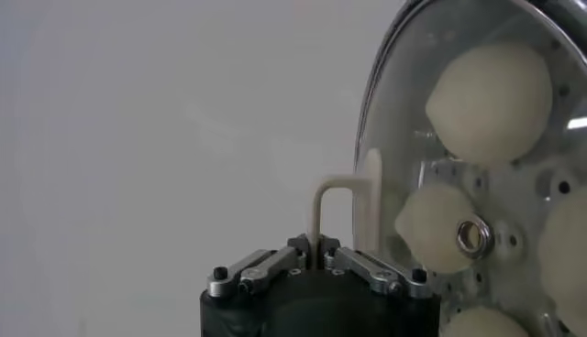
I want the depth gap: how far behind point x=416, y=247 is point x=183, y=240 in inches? 7.9
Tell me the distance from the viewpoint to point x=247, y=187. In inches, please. 18.4
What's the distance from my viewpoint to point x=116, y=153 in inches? 17.6
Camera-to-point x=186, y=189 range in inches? 18.1
